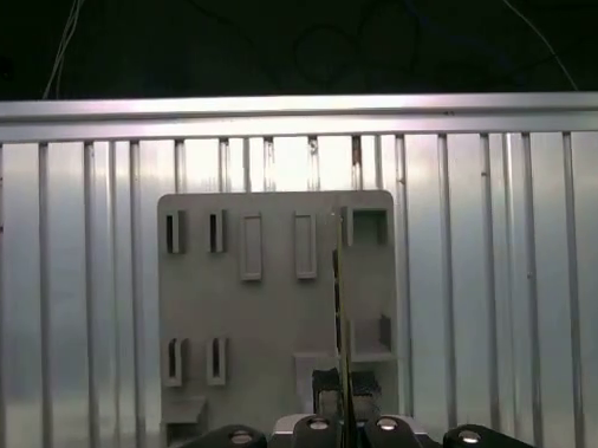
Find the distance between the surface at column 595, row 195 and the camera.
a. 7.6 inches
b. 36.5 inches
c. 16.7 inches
c.
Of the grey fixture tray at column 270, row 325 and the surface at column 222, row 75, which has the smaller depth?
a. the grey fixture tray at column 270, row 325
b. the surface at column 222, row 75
a.
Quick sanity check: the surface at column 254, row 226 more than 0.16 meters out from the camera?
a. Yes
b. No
a.
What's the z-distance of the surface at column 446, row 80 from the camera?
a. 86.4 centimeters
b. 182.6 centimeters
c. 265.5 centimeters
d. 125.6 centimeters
d.
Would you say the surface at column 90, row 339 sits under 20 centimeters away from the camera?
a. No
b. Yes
a.
